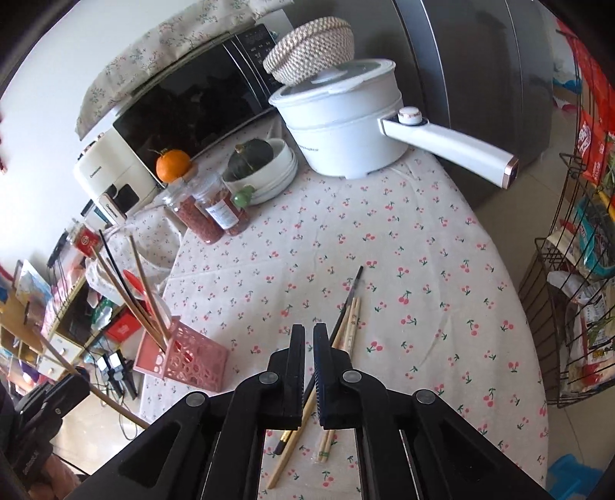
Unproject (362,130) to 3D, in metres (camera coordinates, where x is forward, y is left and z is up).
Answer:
(0.312, -0.082, 0.215)

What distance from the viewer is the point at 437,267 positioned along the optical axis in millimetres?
256

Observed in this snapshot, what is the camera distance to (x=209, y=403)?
0.068 metres

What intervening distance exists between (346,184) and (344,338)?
0.275m

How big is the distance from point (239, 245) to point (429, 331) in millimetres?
346

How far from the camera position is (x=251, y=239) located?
42.1 centimetres

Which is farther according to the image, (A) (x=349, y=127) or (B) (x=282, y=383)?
(A) (x=349, y=127)

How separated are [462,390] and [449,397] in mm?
16

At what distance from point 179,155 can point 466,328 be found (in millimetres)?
584

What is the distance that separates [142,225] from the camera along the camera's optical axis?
0.575 meters

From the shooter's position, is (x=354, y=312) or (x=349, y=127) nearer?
(x=354, y=312)

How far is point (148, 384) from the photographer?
1.072 feet

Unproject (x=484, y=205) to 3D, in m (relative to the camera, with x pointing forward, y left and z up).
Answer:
(0.584, -0.557, 0.208)

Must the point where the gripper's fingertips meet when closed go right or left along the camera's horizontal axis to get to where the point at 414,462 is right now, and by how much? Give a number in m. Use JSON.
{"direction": "right", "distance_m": 0.031}

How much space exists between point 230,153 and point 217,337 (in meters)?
0.499

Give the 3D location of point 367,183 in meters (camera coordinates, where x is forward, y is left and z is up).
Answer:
(0.383, -0.101, 0.152)

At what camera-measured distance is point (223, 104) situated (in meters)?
0.452

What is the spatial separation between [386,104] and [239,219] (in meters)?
0.329

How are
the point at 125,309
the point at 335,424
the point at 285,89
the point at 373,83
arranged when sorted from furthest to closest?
the point at 125,309
the point at 285,89
the point at 373,83
the point at 335,424

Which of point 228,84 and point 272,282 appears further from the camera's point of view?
point 228,84

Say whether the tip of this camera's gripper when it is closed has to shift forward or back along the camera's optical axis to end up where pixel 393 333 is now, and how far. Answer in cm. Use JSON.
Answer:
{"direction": "forward", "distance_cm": 10.9}

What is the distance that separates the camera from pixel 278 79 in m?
0.331

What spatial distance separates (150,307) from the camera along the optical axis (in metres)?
0.197

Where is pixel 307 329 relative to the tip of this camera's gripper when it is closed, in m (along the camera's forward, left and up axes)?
(0.153, 0.003, -0.035)

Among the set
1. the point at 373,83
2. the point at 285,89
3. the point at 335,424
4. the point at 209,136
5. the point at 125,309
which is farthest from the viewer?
the point at 125,309

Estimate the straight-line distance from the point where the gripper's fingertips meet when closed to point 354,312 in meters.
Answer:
0.150

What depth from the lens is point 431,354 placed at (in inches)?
8.15
